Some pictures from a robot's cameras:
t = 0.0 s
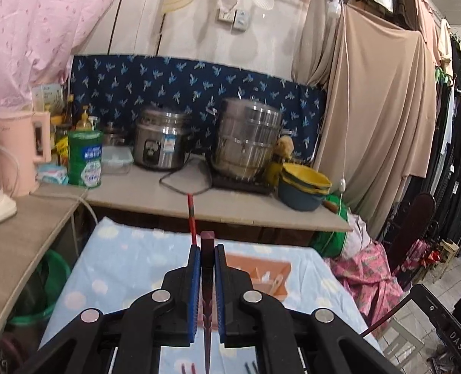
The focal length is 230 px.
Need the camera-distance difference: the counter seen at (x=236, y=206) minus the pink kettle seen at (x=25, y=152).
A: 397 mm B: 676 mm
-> A
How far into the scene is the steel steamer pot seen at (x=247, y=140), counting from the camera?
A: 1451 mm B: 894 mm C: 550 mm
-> B
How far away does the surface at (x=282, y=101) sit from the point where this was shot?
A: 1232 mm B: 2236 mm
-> A
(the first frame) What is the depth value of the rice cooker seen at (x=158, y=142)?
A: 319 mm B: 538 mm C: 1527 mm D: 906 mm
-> D
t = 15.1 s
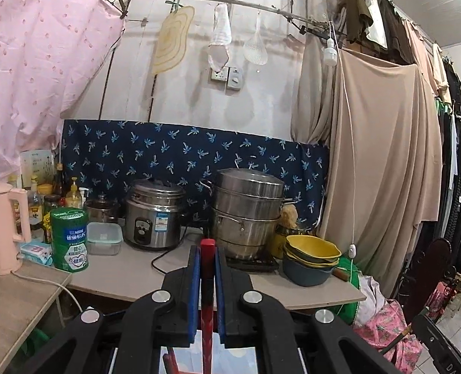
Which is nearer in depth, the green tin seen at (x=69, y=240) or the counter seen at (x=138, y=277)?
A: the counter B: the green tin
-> B
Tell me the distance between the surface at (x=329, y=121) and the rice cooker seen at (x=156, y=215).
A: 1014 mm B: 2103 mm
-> A
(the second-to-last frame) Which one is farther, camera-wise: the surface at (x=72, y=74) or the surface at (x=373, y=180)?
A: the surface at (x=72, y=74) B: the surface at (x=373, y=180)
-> B
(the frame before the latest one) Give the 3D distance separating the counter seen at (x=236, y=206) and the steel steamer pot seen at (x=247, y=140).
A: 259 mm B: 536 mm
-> A
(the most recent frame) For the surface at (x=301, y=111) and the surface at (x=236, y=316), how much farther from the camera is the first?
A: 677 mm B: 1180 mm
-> B
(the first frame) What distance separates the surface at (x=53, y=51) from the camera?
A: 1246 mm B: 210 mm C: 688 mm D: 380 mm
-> C
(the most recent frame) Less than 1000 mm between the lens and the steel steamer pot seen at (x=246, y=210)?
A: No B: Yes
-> B
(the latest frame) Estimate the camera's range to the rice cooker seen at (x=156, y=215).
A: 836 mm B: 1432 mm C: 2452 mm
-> A
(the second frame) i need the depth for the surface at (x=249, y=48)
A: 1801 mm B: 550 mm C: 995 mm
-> C
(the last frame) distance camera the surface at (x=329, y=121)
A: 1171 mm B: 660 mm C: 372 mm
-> A
